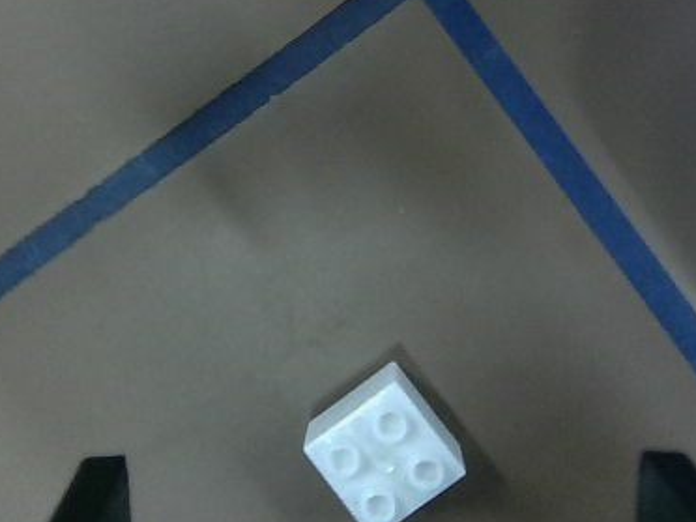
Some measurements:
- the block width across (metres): 0.034
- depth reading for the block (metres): 0.230
